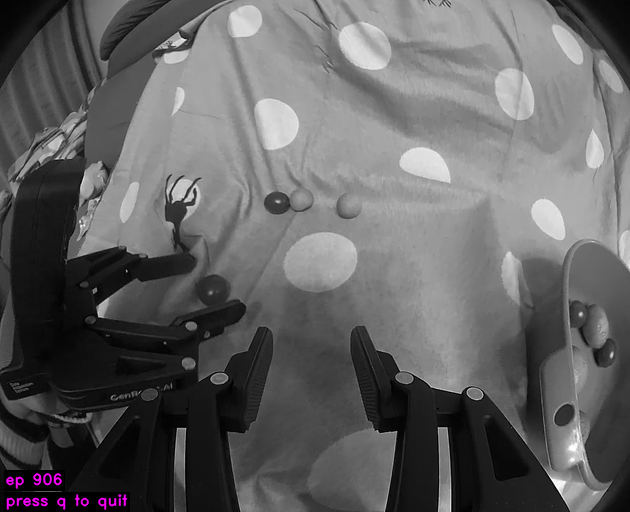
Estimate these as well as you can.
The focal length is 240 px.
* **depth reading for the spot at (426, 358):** 153 mm
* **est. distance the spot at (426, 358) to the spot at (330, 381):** 70 mm
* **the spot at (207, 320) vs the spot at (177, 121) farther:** The spot at (177, 121)
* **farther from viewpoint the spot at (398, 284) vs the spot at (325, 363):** The spot at (398, 284)
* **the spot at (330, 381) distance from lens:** 156 mm
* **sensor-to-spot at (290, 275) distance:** 221 mm
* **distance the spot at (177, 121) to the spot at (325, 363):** 350 mm
